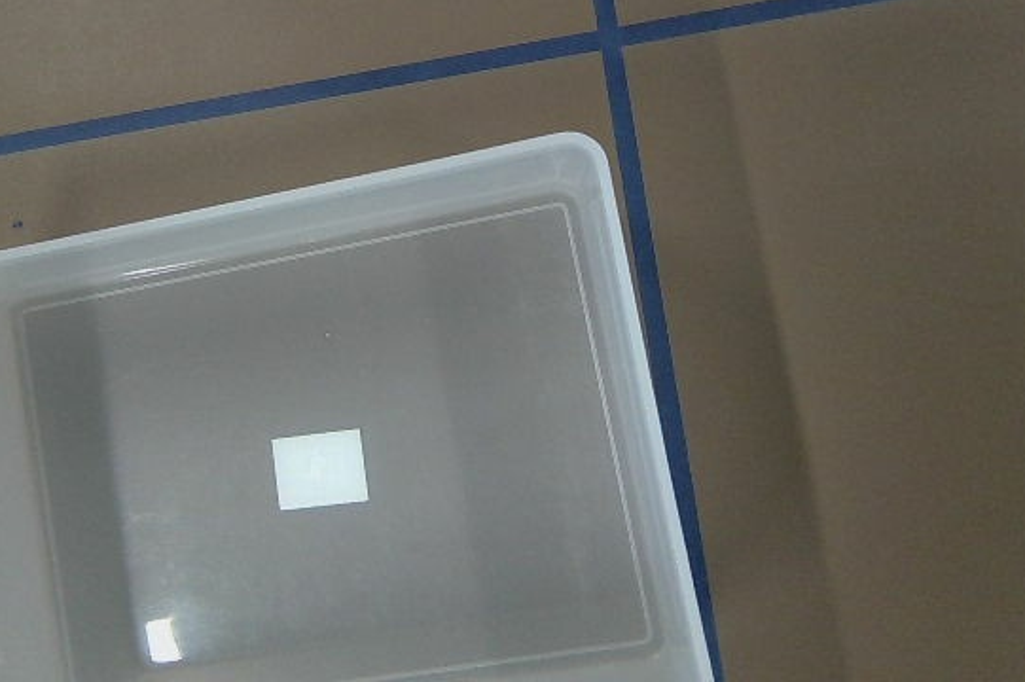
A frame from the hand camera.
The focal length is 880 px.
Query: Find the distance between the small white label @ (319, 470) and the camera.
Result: The estimated depth of the small white label @ (319, 470) from the camera is 43.7 cm.
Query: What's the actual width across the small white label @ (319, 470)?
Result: The estimated width of the small white label @ (319, 470) is 4.5 cm.
